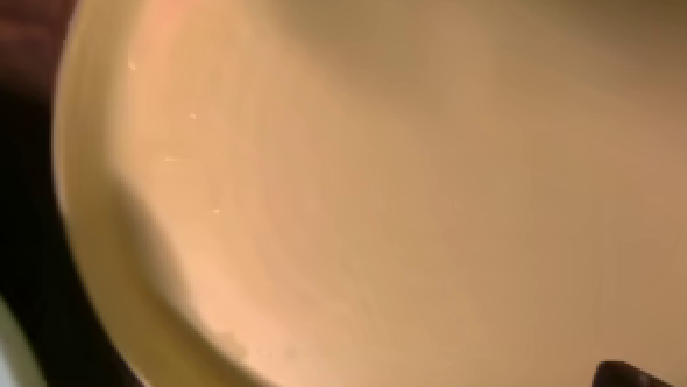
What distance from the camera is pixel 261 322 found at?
20.6 cm

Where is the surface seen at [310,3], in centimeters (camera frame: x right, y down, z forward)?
(-0.9, -4.8, 19.2)

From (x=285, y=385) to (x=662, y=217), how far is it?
0.102m

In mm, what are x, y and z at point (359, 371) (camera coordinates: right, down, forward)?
(3, 47, 207)

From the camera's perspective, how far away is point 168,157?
198mm

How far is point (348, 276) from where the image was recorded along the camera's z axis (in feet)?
0.668

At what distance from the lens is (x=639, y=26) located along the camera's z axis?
0.635 feet

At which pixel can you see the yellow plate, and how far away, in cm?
(499, 143), 19.7 cm

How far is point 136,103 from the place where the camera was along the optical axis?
0.194 metres

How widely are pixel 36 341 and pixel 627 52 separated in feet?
0.571

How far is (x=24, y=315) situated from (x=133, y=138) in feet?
0.210

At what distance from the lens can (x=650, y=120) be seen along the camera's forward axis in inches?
7.72

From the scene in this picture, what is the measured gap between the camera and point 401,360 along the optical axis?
0.678ft

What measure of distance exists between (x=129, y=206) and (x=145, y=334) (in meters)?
0.034

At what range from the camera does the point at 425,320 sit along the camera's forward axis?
0.205 metres
